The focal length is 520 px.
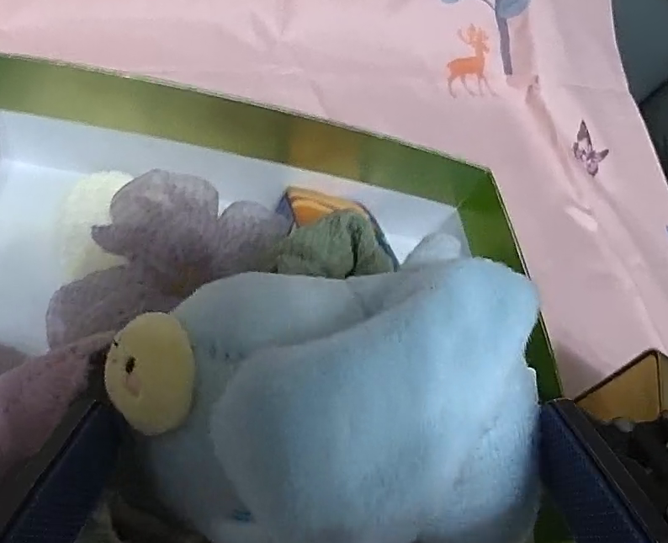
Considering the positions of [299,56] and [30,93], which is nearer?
[30,93]

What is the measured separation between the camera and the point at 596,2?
50.0cm

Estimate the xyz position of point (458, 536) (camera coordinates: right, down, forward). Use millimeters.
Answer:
(26, 55, 95)

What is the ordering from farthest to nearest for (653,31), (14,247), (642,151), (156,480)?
(653,31)
(642,151)
(14,247)
(156,480)

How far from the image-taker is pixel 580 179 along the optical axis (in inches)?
17.92

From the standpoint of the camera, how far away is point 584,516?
0.272 ft

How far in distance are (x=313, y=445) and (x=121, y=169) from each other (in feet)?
0.660

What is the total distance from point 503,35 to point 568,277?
0.241 m

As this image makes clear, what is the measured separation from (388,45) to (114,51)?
0.750ft

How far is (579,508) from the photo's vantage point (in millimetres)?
85

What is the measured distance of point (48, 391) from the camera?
104 millimetres

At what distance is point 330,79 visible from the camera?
0.374 meters

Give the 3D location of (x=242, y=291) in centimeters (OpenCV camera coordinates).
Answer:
(-1.9, 0.4, 10.7)

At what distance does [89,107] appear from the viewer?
210 mm

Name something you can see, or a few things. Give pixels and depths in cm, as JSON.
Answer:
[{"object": "green-rimmed white-lined cardboard box", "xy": [231, 114], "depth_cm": 22.5}, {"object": "light blue plush elephant toy", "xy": [366, 438], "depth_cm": 9.1}, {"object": "mauve fleecy plush toy", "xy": [156, 252], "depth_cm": 18.3}]

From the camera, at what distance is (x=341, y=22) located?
0.399 metres

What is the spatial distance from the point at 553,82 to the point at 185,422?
485 mm

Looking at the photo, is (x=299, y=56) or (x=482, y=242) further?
(x=299, y=56)
